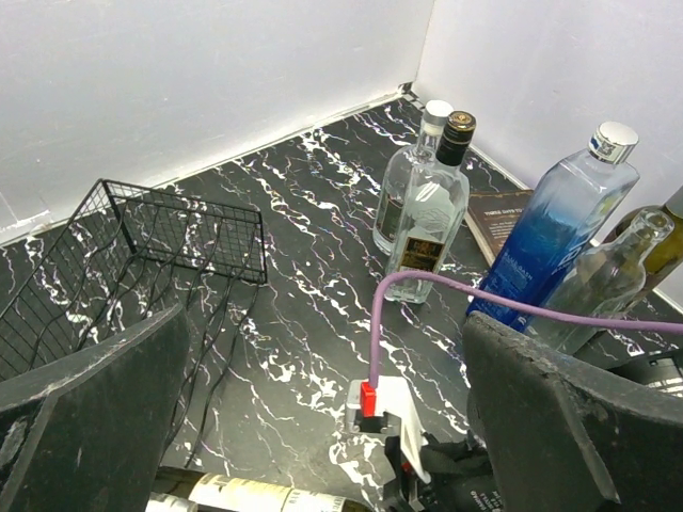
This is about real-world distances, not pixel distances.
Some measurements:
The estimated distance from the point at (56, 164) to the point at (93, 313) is 8.9 inches.
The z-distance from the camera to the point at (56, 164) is 25.2 inches.
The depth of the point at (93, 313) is 23.2 inches.
